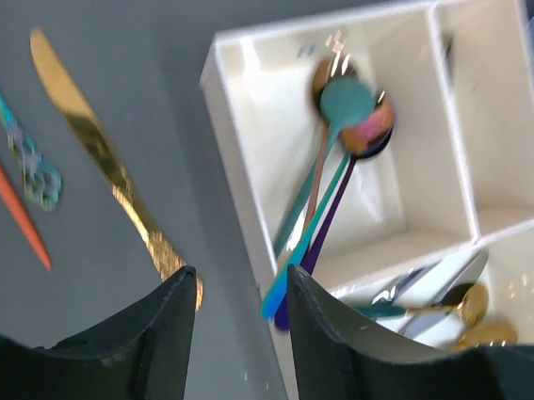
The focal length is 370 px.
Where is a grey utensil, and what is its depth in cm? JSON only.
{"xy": [470, 273], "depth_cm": 33.4}
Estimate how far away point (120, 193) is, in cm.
27.2
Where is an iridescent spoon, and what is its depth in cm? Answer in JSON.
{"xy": [40, 176], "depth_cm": 25.9}
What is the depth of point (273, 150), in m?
0.29
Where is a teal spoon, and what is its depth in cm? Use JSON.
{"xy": [347, 101], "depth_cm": 28.2}
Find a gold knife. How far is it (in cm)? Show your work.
Location: (64, 93)
Opposite edges: (92, 158), (112, 146)
Span in pixels = √((112 - 92)² + (158 - 146)²) = 23 px
Actual span ≈ 1.7 cm
Depth = focal length · actual span / span in pixels = 370 · 1.7 / 23 = 27.3 cm
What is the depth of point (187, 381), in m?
0.29
